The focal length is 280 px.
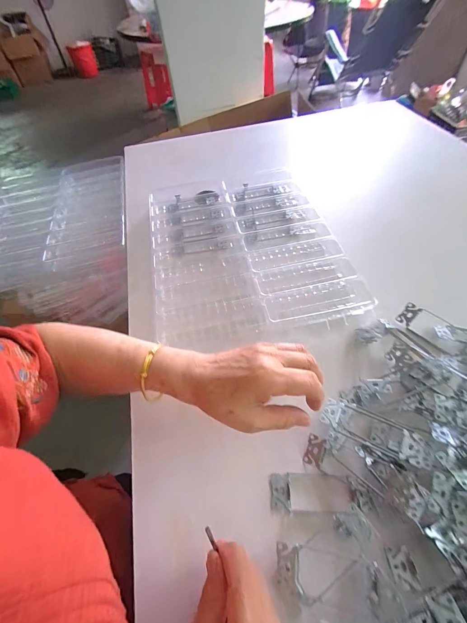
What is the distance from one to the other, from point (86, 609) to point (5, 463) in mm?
114

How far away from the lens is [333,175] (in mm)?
935

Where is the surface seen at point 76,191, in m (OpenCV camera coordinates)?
(-0.439, -0.333, 0.768)

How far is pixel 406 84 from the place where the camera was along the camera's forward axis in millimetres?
1964

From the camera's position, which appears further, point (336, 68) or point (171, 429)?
point (336, 68)

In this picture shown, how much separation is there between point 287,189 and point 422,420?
21.07 inches

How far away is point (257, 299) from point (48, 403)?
1.016ft

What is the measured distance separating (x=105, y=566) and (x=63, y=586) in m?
0.038

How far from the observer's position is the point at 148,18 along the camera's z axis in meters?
1.727

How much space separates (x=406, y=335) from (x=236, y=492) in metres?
0.318

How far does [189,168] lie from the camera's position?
91.1 cm

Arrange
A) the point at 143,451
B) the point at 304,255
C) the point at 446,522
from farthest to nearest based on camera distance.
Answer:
1. the point at 304,255
2. the point at 143,451
3. the point at 446,522

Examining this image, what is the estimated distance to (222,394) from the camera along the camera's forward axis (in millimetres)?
266

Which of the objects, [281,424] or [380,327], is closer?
[281,424]

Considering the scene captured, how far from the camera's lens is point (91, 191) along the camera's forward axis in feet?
2.495

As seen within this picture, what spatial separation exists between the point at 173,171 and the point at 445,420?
912 millimetres

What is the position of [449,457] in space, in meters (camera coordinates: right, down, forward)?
(0.216, 0.146, 0.276)

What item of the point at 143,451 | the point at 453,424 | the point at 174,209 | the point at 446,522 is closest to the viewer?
the point at 446,522

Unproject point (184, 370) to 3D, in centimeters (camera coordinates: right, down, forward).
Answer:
(-5.0, 6.1, 28.6)

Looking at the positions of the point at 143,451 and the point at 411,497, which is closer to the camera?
the point at 411,497

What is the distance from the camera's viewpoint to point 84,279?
660mm

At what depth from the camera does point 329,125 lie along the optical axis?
2.831 ft

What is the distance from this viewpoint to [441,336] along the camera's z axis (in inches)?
15.49
